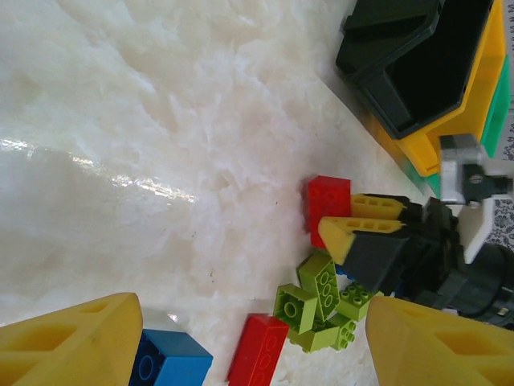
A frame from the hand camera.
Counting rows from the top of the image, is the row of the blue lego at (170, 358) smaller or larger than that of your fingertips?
larger

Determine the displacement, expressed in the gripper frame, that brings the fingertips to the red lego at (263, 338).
0.7cm right / 14.1cm down / 10.7cm forward

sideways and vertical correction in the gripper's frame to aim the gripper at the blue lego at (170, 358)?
4.7cm left / 8.9cm down

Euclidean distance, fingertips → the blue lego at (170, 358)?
11.3cm

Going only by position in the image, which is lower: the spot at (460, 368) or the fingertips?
the spot at (460, 368)

